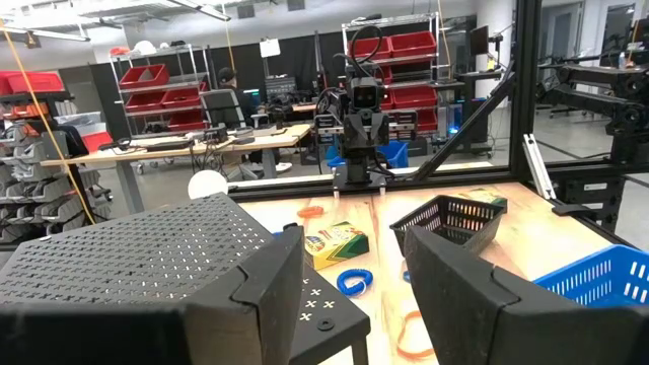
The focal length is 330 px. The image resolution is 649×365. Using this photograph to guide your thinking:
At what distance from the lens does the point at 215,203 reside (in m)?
0.400

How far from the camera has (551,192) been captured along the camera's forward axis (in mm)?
639

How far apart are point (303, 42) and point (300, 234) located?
4679 mm

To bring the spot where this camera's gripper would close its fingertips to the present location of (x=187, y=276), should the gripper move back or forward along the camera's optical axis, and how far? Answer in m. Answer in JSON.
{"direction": "forward", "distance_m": 0.141}

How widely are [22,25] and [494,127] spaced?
19.931 ft

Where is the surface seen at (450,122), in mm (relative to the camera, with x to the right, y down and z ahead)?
(1438, -740, 3815)

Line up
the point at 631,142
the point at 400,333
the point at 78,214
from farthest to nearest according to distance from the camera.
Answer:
the point at 78,214 > the point at 631,142 > the point at 400,333

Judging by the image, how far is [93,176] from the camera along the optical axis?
9.005ft

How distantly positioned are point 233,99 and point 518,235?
11.126ft

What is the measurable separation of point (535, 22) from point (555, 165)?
1.058 feet

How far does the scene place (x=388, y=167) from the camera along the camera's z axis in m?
0.934

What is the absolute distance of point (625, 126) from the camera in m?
0.705

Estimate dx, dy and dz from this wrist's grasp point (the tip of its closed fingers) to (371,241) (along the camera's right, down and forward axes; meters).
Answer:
(0.064, 0.075, 0.442)

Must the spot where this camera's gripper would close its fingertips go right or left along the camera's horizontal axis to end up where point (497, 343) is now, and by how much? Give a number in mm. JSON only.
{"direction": "right", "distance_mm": 21}

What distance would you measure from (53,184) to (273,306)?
309.2 cm

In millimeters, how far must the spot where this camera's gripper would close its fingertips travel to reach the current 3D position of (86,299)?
230

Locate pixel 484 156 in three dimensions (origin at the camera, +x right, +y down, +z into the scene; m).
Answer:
(1.798, -0.333, 3.749)

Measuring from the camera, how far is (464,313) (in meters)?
0.069

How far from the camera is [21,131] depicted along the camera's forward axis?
225.9cm

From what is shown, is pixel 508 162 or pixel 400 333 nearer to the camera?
pixel 400 333

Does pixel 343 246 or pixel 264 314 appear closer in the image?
pixel 264 314

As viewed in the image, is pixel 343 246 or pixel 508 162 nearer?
pixel 343 246

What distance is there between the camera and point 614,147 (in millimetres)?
746

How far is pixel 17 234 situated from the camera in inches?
98.34

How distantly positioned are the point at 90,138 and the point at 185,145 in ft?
2.536

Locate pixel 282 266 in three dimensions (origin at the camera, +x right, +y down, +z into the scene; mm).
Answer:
(-10, 19, 76)

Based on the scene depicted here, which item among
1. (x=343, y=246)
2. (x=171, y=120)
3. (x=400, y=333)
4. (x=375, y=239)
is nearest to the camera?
(x=400, y=333)
